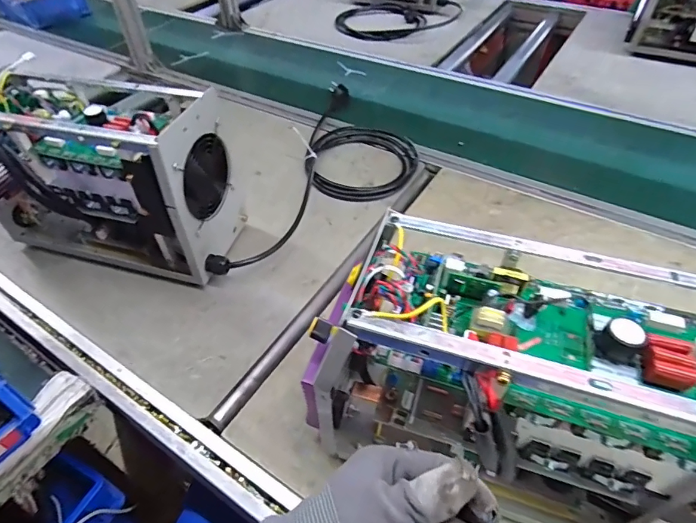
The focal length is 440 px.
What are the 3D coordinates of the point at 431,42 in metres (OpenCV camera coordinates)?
(0.231, -0.609, 1.232)

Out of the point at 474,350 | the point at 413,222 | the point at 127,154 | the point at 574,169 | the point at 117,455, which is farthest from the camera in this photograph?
the point at 574,169

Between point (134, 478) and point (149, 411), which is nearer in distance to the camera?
point (149, 411)

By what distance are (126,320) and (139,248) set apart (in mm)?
113

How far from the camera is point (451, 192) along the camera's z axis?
30.35 inches

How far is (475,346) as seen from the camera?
28.7 centimetres

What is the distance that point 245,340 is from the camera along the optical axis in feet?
1.87

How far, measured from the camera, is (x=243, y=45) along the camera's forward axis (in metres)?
1.28

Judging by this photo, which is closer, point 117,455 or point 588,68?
point 117,455

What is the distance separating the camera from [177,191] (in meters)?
0.51

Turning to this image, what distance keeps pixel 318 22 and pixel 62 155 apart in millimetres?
1061

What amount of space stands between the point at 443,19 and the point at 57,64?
1087 mm

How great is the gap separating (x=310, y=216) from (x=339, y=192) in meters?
0.08

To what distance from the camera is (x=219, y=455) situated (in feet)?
1.55

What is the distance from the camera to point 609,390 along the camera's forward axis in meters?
0.27

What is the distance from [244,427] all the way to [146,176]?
1.026ft

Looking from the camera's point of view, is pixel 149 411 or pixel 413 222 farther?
pixel 149 411

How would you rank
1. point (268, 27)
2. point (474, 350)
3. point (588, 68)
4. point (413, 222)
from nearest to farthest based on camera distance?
point (474, 350) < point (413, 222) < point (588, 68) < point (268, 27)

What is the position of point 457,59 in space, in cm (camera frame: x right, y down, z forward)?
(29.8, -55.0, 120.8)

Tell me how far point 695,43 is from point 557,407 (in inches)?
50.41

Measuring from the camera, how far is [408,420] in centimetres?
38.9

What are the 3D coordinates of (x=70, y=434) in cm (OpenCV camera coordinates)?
(-31.5, 19.6, 48.2)

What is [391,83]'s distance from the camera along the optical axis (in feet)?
3.50
